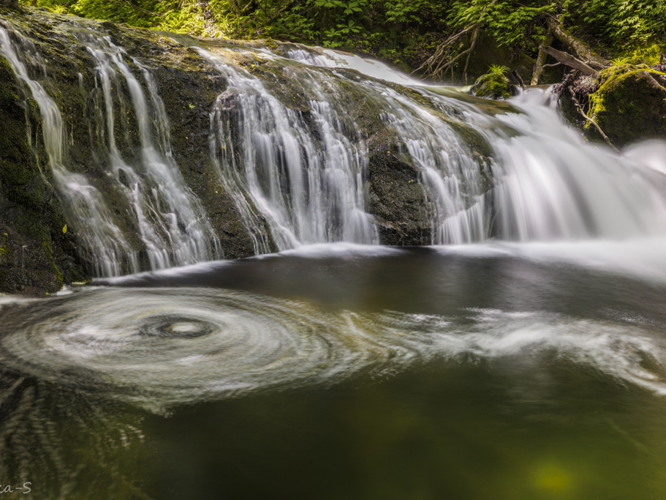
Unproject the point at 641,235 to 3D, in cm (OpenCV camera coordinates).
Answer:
(504, -24, 783)

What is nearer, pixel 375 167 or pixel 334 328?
pixel 334 328

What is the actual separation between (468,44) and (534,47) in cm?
202

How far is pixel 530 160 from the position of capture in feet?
26.2

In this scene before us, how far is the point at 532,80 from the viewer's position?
13575 millimetres

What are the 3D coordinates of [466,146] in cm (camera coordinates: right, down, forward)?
(214, -166, 760)

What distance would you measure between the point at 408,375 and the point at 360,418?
0.57 meters

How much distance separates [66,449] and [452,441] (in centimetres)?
179

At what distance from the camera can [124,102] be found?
18.8ft

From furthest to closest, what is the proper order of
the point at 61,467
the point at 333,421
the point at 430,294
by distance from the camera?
the point at 430,294, the point at 333,421, the point at 61,467

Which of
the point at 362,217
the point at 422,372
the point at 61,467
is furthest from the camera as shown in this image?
the point at 362,217

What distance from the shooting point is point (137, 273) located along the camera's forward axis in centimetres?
490

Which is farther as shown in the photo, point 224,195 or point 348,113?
point 348,113

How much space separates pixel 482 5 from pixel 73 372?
1470 centimetres

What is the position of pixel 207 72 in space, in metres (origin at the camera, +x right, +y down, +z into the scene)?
(-1.71, -2.42, 6.44)

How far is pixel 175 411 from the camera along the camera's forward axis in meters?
2.45

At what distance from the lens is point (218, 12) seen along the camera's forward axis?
13975 millimetres

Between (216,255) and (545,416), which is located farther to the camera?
(216,255)

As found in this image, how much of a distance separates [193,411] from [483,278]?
377 centimetres

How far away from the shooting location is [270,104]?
21.9ft

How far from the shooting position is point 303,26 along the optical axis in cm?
1372

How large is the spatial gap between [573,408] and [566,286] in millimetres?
2762

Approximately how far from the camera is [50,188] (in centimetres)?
453
